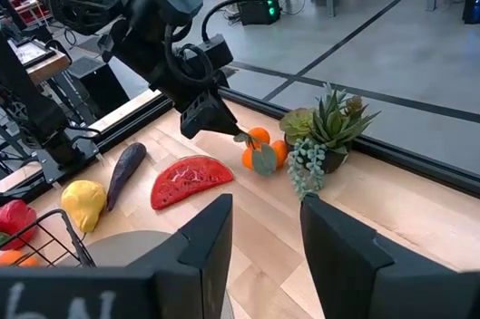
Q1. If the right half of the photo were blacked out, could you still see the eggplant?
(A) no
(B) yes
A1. B

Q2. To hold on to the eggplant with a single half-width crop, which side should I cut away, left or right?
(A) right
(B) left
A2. A

